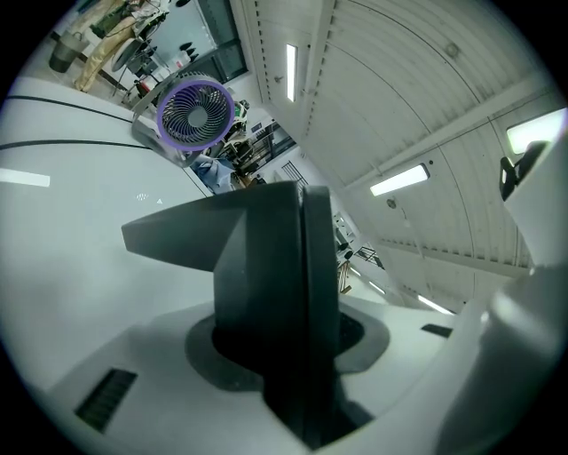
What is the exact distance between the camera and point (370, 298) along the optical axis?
5.30 m

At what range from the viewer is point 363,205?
3.38m

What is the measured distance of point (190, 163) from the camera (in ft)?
0.89

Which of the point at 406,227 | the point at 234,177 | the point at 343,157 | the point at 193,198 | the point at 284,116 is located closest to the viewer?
the point at 193,198

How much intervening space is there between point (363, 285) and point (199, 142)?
7540mm

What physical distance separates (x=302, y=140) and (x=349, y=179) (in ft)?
6.30

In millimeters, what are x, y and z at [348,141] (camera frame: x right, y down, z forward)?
(1327, -1782, 2368)

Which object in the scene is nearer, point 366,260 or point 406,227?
point 406,227

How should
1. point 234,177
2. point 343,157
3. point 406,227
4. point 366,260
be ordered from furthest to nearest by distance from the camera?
point 366,260 > point 234,177 > point 343,157 > point 406,227

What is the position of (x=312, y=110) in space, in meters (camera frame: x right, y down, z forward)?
(0.657, -2.707, 2.505)

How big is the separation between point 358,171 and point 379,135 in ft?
3.71

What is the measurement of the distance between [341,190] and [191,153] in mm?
4331

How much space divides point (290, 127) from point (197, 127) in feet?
14.84

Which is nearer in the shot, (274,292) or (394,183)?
(274,292)

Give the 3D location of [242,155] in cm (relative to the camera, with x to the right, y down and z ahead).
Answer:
(-162.9, -282.7, 476.4)

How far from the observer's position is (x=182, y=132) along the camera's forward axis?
206mm

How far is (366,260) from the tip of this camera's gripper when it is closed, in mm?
7070

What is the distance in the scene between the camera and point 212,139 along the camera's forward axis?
0.839 ft

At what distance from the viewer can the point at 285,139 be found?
6348 millimetres

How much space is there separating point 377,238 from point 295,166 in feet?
18.04

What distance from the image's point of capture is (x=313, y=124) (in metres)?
2.88

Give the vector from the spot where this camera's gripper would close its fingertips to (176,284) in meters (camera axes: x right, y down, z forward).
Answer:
(-0.126, 0.009, 0.007)

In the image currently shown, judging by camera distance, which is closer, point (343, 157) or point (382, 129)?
point (382, 129)

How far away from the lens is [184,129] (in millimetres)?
201

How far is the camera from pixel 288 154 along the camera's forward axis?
22.662ft

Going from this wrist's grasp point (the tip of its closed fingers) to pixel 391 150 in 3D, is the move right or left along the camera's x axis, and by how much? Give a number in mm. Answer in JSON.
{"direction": "right", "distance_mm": 1702}

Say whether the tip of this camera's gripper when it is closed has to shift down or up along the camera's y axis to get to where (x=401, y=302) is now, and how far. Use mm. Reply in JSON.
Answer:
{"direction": "down", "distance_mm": 3276}
